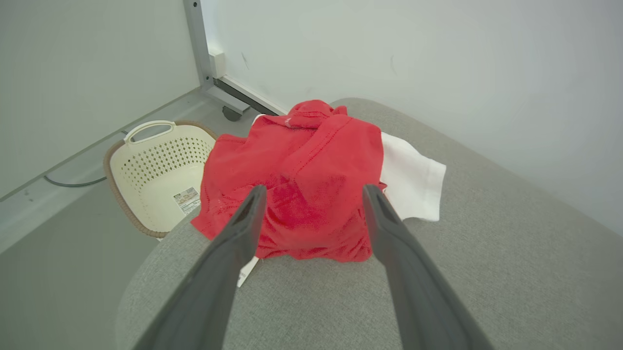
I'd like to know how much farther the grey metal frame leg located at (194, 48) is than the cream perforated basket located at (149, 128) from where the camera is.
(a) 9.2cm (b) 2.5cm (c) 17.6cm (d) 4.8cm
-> a
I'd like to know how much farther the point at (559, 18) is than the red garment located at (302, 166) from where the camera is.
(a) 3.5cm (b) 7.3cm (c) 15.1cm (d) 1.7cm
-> c
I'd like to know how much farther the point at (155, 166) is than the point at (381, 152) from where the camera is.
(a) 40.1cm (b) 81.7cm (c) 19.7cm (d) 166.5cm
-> a
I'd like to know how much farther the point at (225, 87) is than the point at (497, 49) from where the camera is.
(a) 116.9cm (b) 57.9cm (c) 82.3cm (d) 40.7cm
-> d
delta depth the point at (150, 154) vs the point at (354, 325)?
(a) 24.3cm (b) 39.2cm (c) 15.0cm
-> b
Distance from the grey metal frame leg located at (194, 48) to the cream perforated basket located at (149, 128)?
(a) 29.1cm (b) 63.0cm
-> a
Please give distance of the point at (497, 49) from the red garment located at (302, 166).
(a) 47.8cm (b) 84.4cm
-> a
